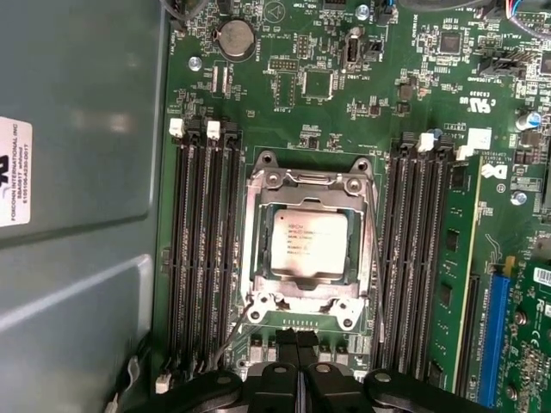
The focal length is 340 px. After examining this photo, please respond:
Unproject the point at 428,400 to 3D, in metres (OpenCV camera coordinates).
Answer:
(0.042, 0.052, 0.093)

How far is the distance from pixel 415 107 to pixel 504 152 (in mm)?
59

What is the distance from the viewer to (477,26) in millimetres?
193

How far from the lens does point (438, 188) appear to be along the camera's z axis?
0.194 m

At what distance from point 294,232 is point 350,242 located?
0.035 metres

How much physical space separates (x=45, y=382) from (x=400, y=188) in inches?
7.42

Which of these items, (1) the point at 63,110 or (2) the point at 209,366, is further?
(2) the point at 209,366

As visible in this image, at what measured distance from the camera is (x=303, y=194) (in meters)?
0.194

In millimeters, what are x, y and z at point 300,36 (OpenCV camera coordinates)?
(14, -101, 196)

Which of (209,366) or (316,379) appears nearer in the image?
(316,379)

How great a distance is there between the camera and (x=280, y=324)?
20.7 centimetres

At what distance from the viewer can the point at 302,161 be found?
20.0 centimetres

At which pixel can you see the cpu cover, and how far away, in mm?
[256,232], 202 mm

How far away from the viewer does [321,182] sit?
19.5 cm

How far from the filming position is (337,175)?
0.195m

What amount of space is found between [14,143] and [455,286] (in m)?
0.197

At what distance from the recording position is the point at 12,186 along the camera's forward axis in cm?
9.6

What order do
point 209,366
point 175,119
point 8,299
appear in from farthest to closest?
point 209,366 → point 175,119 → point 8,299
